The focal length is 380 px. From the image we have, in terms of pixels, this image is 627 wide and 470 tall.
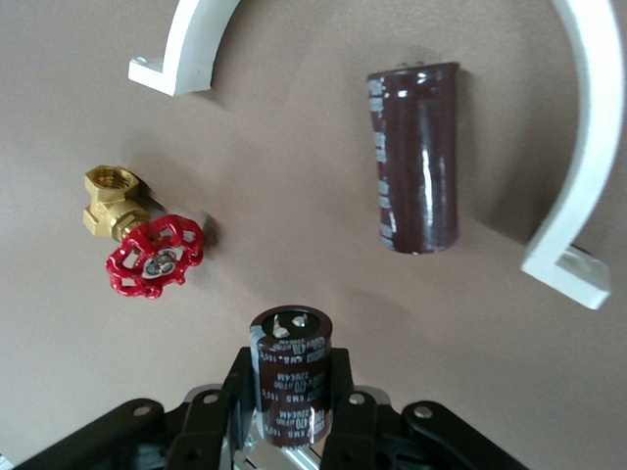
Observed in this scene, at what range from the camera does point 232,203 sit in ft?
0.645

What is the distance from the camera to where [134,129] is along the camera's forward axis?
204mm

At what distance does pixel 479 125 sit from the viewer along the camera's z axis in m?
0.136

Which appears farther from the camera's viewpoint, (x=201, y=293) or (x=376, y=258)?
(x=201, y=293)

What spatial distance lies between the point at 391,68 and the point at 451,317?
109 mm

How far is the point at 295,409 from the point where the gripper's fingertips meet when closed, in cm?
3.2

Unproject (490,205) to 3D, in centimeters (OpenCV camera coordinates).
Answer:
(6.7, -1.3, 14.5)

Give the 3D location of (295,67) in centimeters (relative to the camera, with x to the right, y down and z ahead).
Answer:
(-0.9, -7.0, 15.5)

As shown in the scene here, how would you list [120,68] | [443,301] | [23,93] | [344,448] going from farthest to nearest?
[23,93] > [120,68] > [443,301] > [344,448]

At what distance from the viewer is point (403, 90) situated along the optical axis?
11.7 centimetres

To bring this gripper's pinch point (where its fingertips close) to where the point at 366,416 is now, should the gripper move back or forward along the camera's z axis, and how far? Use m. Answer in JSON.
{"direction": "back", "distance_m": 0.055}

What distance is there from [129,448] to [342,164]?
0.125m

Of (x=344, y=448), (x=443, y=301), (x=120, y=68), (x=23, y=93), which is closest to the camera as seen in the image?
(x=344, y=448)

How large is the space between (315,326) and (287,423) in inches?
1.39

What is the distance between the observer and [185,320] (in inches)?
10.01

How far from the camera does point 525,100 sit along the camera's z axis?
12.7cm

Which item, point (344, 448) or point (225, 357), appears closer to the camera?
point (344, 448)

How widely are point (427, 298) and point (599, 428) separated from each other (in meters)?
0.091

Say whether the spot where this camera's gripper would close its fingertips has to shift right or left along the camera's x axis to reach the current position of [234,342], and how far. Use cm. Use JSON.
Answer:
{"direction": "left", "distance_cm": 4.2}

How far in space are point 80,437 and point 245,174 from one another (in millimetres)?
124

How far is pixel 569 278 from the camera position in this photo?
12.0cm

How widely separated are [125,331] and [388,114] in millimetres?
266

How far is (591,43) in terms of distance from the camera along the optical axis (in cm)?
9.6

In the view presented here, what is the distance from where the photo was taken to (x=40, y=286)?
319 millimetres

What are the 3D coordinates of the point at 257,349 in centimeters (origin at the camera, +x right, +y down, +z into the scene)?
(-2.0, 3.8, 13.0)

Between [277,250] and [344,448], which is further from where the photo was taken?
[277,250]

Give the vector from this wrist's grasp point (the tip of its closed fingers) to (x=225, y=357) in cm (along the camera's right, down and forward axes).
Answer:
(-5.0, 1.7, 8.8)
